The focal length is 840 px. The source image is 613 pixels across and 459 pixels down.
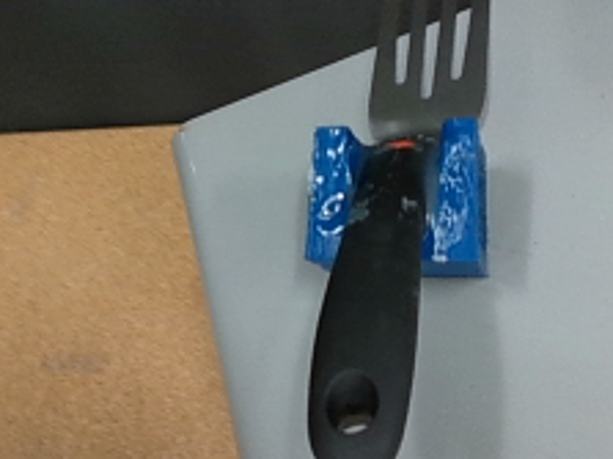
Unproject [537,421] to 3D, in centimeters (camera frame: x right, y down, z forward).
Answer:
(6.5, 5.4, 24.3)

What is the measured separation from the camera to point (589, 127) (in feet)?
0.928

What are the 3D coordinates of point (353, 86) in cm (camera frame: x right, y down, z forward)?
(1.8, -5.5, 31.9)

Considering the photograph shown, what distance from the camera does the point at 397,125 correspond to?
0.985ft

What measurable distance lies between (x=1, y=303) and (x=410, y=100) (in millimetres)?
424

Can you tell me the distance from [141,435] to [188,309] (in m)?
0.088

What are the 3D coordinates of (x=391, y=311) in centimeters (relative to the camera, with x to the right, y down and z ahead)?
(2.0, 2.0, 20.4)

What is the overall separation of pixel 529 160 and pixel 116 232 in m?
0.408

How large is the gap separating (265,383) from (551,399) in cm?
8.7

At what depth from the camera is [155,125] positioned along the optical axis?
67.0 cm

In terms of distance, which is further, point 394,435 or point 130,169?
point 130,169

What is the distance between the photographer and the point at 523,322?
0.257 m

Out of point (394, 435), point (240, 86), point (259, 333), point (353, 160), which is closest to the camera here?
point (394, 435)

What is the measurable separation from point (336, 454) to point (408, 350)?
2.9 centimetres

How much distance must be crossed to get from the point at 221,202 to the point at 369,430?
0.138 m

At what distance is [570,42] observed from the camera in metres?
0.301

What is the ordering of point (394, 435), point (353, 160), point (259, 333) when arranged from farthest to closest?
1. point (259, 333)
2. point (353, 160)
3. point (394, 435)

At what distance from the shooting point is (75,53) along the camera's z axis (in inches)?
23.79

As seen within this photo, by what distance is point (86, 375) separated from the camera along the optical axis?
575 millimetres

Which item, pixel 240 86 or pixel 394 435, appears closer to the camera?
pixel 394 435

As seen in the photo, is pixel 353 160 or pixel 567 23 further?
pixel 567 23

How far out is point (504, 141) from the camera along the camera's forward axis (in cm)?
28.9

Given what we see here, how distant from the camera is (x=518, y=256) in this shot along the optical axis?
26.7 cm
